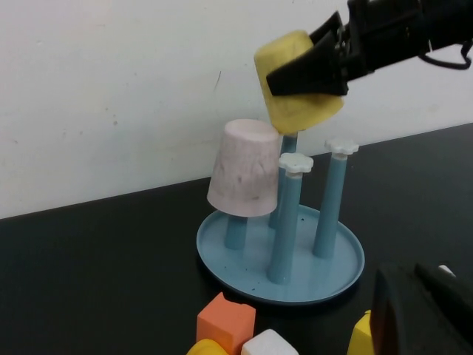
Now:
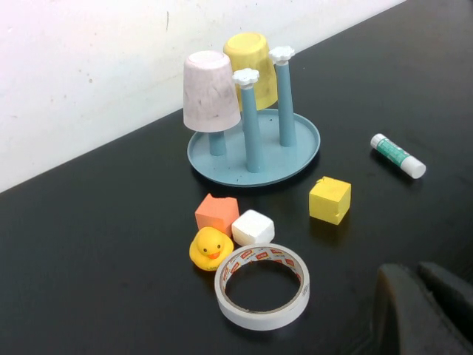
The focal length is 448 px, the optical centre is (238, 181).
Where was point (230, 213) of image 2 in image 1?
[243, 328]
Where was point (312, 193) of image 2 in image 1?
[357, 327]
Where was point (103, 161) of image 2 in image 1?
[103, 219]
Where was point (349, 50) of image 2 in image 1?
[404, 164]
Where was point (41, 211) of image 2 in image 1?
[9, 262]
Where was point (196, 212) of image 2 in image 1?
[199, 315]
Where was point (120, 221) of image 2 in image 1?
[99, 300]
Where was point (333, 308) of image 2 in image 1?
out of view
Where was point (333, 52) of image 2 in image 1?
[386, 163]
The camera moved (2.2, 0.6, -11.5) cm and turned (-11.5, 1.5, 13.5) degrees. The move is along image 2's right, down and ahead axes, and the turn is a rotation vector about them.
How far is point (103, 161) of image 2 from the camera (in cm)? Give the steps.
Match in image 1: (103, 219)
Lens distortion: small
Corrected for the turn = (103, 219) rotated by (11.5, -1.5, -13.5) degrees = (93, 162)
Disparity in x = 93 - 103 = -10 px
Pixels from centre = 93 - 238 = -145 px
Depth = (focal length * move right - pixels from centre * move ahead) / disparity = (448 * 2.2 - (-145) * (-11.5)) / (-10) = (985.6 - 1667.5) / (-10) = -681.9 / (-10) = 68.2 cm
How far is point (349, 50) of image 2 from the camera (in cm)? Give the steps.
Match in image 1: (404, 164)
Lens distortion: small
Corrected for the turn = (404, 164) rotated by (11.5, -1.5, -13.5) degrees = (377, 35)
Disparity in x = 377 - 349 = 28 px
Pixels from centre = 377 - 238 = 139 px
Depth = (focal length * move right - pixels from centre * move ahead) / disparity = (448 * 2.2 - 139 * (-11.5)) / 28 = (985.6 - (-1598.5)) / 28 = 2584.1 / 28 = 92.3 cm
